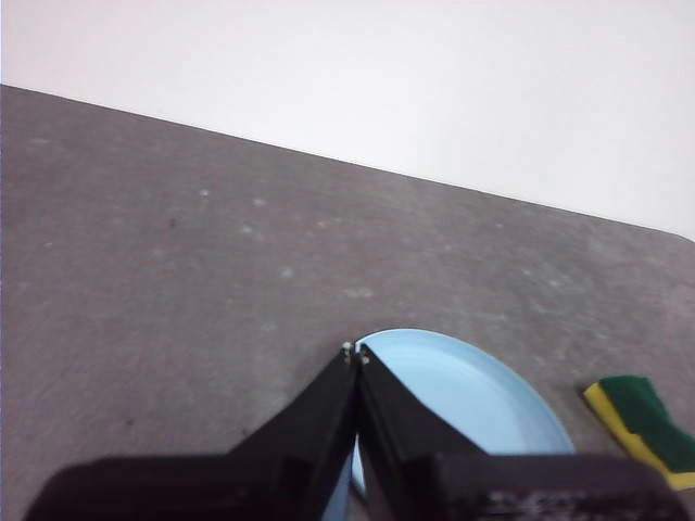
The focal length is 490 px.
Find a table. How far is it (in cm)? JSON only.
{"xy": [194, 250], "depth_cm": 48.5}
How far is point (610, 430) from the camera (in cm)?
46.8
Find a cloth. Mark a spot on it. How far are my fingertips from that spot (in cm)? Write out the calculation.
Where the fingertips would meet: pixel (355, 360), depth ≈ 13.3 cm
Cloth: pixel (643, 424), depth ≈ 44.8 cm
Forward = object depth - fingertip depth = 44.8 - 13.3 = 31.5 cm
Right of the fingertips ≈ 26.0 cm
Down from the fingertips ≈ 12.1 cm
Total distance = sqrt(forward^2 + right^2 + down^2) = sqrt(31.5^2 + 26.0^2 + 12.1^2) = 42.6 cm
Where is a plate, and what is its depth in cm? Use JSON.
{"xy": [467, 397], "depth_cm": 43.4}
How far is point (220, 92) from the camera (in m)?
0.709
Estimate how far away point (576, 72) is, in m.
0.800
